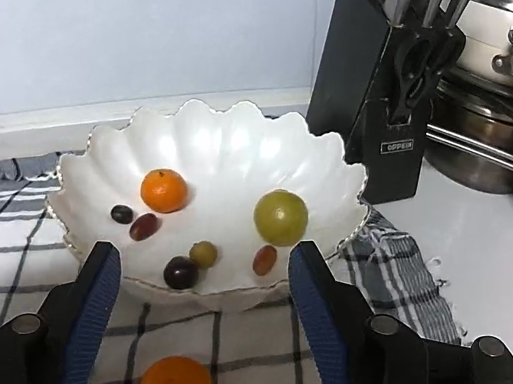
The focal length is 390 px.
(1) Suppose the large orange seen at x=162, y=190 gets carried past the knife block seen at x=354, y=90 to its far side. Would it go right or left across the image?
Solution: right
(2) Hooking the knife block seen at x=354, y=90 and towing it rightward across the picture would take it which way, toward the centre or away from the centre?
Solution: away from the centre
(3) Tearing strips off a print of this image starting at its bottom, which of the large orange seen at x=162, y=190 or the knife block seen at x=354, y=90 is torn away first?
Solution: the large orange
